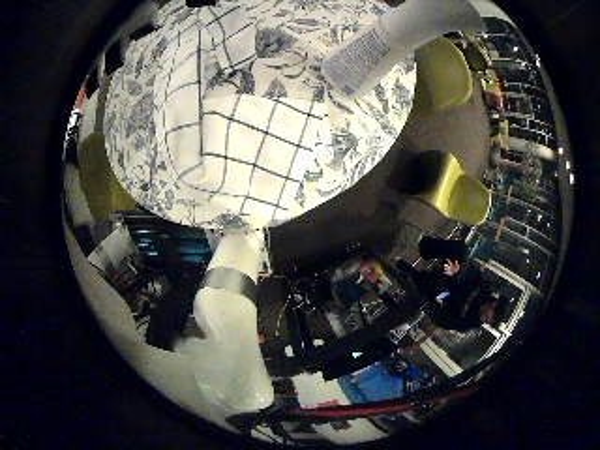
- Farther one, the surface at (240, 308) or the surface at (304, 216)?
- The surface at (304, 216), by depth.
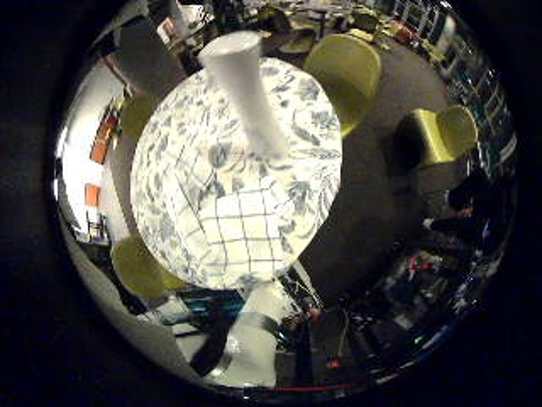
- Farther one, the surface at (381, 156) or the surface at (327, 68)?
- The surface at (381, 156), by depth.
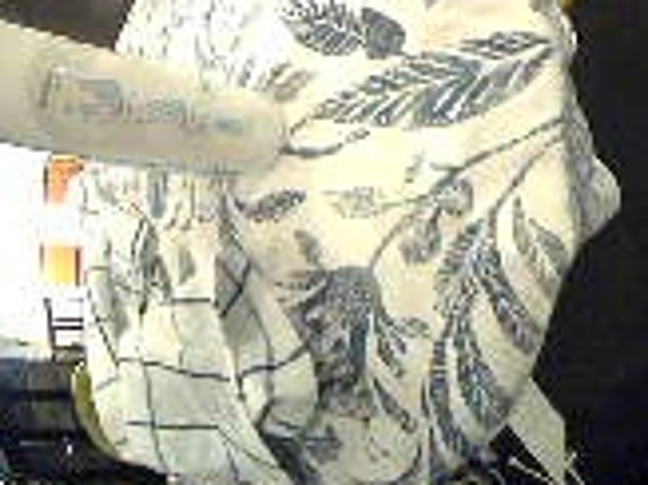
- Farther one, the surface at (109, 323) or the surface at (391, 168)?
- The surface at (109, 323), by depth.
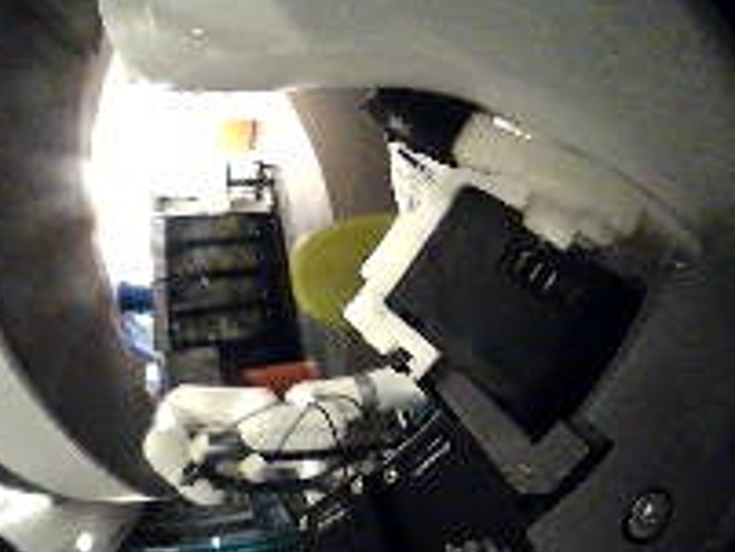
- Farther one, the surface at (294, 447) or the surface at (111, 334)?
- The surface at (111, 334), by depth.
